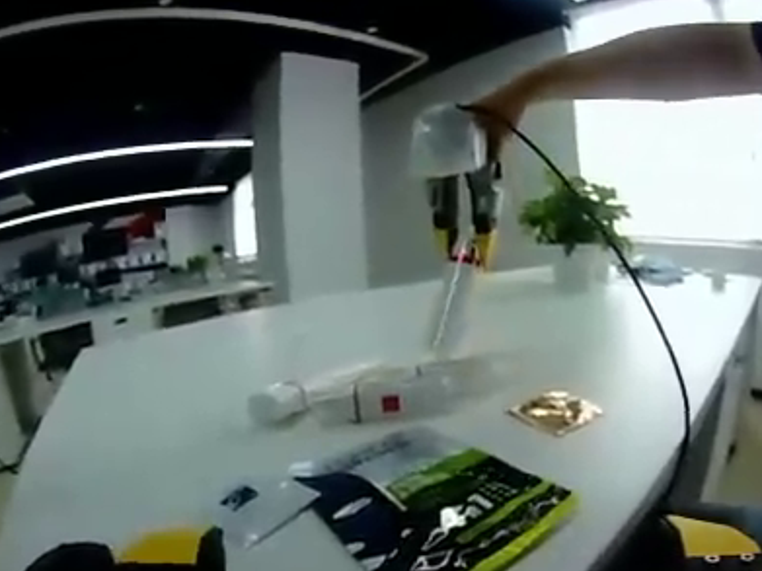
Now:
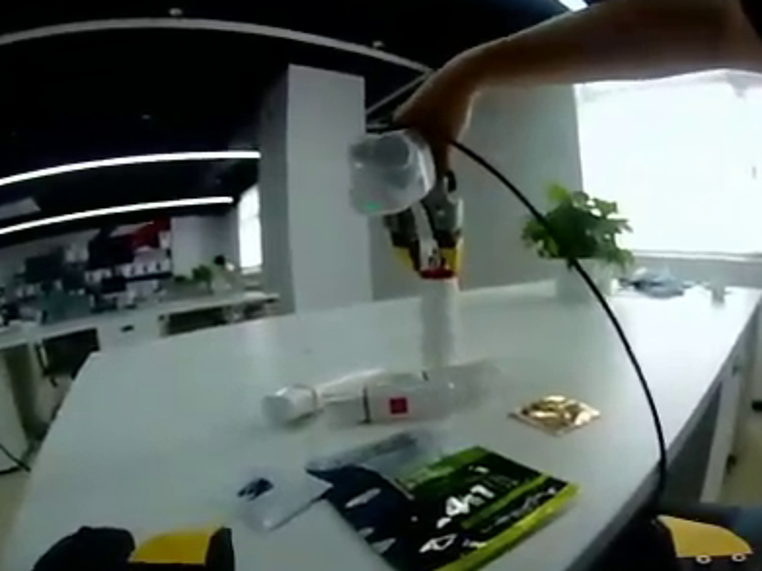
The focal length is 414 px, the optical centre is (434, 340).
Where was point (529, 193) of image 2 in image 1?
[524, 177]
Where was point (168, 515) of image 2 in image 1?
[153, 523]
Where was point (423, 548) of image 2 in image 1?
[416, 567]
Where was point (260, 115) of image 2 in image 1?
[252, 103]
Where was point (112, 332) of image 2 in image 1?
[106, 325]
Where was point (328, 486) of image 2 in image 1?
[316, 494]
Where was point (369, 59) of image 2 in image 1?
[363, 45]
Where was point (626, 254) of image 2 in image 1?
[624, 240]
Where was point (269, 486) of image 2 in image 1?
[254, 494]
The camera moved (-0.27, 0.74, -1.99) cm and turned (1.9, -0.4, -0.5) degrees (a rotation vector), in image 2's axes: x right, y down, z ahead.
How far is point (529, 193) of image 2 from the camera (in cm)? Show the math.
In image 1: (524, 177)
Lens distortion: too large to triangulate
Depth ≈ 277.2 cm
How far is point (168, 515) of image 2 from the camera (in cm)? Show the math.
In image 1: (153, 523)
Lens distortion: too large to triangulate
Depth ≈ 21.3 cm
